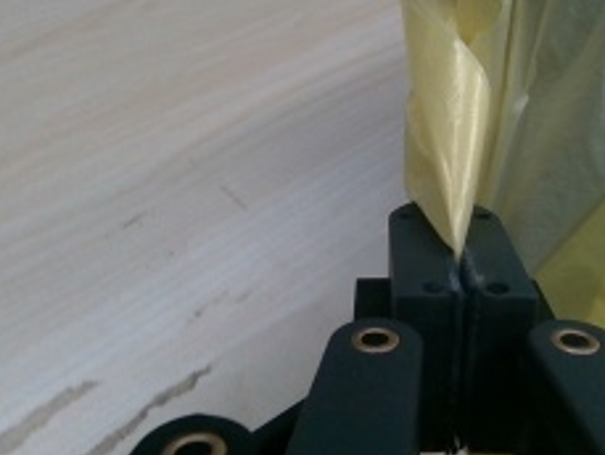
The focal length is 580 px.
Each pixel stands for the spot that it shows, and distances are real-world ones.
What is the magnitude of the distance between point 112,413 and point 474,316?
0.598 feet

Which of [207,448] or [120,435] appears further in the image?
[120,435]

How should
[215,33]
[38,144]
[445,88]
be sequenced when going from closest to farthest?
[445,88], [38,144], [215,33]

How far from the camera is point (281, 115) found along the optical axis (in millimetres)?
330

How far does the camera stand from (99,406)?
22.7cm

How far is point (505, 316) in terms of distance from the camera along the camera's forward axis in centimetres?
7.7

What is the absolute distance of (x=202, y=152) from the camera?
310 millimetres

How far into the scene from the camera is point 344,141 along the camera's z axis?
321mm

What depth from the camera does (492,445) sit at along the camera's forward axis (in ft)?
0.272

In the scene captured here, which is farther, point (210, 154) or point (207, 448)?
point (210, 154)

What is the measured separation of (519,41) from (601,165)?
0.110ft

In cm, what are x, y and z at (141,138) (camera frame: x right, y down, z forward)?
(-8.2, -4.6, 31.3)

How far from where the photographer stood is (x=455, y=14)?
12.2 centimetres

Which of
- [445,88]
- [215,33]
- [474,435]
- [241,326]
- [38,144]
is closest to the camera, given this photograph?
[474,435]

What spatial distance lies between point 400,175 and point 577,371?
0.813 feet

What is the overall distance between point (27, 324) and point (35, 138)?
0.350ft

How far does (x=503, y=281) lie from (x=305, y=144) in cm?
24.5

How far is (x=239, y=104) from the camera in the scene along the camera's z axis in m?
0.334

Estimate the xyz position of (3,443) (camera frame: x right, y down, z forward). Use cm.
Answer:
(-10.2, 7.5, 21.9)

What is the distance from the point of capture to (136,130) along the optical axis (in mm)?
317

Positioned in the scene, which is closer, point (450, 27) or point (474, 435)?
point (474, 435)

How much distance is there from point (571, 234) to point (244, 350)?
0.506 feet

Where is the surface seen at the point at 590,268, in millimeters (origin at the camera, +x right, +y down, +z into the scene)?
(63, 9, 117)
